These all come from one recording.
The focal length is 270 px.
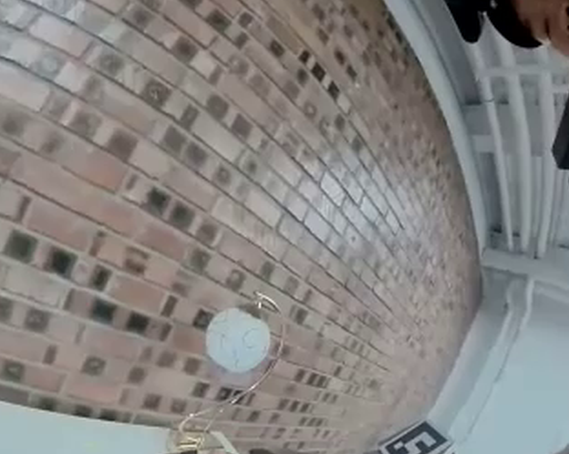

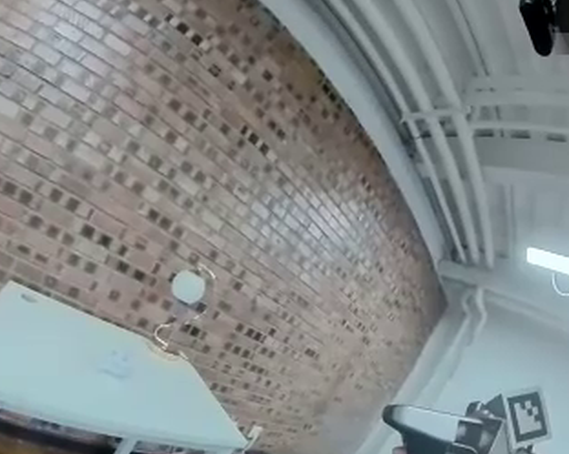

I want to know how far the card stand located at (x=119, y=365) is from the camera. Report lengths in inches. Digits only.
23.0

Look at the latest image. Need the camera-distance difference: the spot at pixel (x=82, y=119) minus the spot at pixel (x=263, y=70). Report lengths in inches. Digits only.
-18.6

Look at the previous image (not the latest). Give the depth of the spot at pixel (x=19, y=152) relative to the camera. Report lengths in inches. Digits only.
13.6

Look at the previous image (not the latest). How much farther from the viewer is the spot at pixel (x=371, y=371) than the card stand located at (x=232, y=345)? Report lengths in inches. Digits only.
28.6

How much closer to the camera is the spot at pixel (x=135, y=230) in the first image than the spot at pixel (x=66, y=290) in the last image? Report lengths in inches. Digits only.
13.6

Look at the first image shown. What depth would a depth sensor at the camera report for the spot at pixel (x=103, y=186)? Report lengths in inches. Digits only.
17.5

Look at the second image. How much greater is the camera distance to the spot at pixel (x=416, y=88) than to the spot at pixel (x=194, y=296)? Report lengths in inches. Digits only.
19.6

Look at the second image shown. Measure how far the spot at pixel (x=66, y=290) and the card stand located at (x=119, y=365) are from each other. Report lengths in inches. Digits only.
19.3

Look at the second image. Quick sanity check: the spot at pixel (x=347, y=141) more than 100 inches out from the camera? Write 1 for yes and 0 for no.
0

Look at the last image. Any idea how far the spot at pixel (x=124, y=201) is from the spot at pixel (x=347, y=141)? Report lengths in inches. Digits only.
51.7

